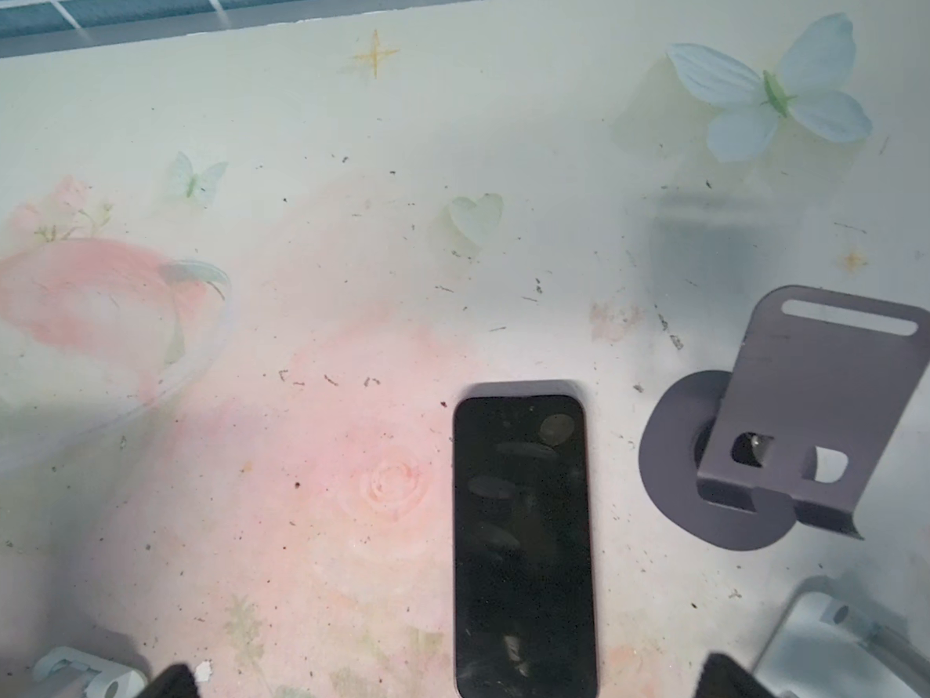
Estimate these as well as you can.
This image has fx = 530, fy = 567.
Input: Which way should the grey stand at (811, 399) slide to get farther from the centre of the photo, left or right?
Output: right
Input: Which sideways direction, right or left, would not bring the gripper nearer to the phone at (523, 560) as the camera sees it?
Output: left
